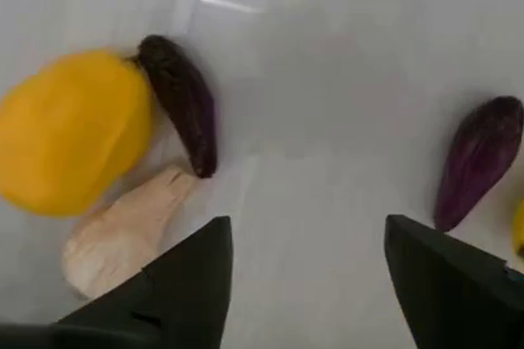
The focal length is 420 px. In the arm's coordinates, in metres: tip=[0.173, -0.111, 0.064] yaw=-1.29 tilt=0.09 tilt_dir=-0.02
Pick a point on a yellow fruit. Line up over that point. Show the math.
Yellow fruit: at (65, 129)
Going straight down, the gripper lands at: (287, 165)
Gap right in the image ≈ -0.075 m
Gap up in the image ≈ 0.024 m
Image right, in the arm's axes = (cos(yaw), sin(yaw)) = (cos(-1.29), sin(-1.29)) = (0.277, -0.961)
Image up, in the arm's axes = (-sin(yaw), cos(yaw)) = (0.961, 0.277)
Move = gap right × image right + gap up × image up = -0.075 × (0.277, -0.961) + 0.024 × (0.961, 0.277) = (0.002, 0.079) m
Target = tip + move = (0.173, -0.111) + (0.002, 0.079) = (0.175, -0.032) m
Distance to move = √(0.002² + 0.079²) = 0.079 m
Already lined up (within 0.02 m)? 0.079 ≥ 0.02, so no
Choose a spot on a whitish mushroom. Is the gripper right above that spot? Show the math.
Whitish mushroom: at (124, 233)
Going straight down, the gripper lands at: (287, 165)
Gap right in the image ≈ -0.064 m
Gap up in the image ≈ -0.018 m
Image right, in the arm's axes = (cos(yaw), sin(yaw)) = (cos(-1.29), sin(-1.29)) = (0.277, -0.961)
Image up, in the arm's axes = (-sin(yaw), cos(yaw)) = (0.961, 0.277)
Move = gap right × image right + gap up × image up = -0.064 × (0.277, -0.961) + (-0.018) × (0.961, 0.277) = (-0.035, 0.057) m
Target = tip + move = (0.173, -0.111) + (-0.035, 0.057) = (0.138, -0.054) m
Distance to move = √((-0.035)² + 0.057²) = 0.067 m
Lined up (within 0.02 m)? 0.067 ≥ 0.02, so no
